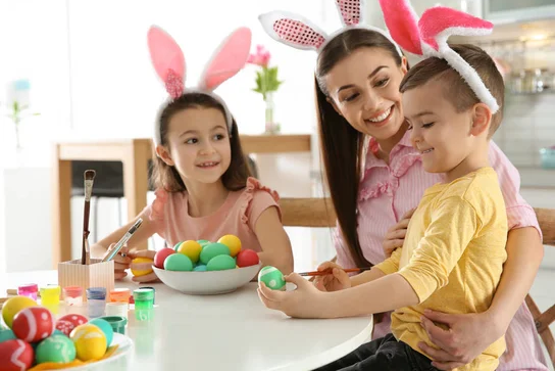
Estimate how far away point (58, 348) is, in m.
0.800
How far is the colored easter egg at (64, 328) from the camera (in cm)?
89.4
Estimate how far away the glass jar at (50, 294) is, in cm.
118.4
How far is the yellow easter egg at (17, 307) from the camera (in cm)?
86.9
